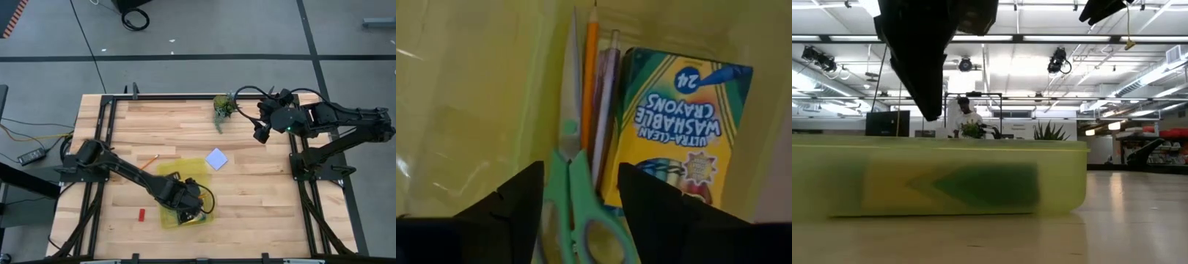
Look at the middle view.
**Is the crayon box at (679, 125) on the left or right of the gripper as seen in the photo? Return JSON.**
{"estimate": "right"}

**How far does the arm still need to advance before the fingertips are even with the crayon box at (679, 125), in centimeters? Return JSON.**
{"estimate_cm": 4.0}

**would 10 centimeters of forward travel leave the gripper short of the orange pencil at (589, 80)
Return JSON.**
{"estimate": false}

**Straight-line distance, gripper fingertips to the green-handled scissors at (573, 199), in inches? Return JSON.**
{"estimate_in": 2.2}

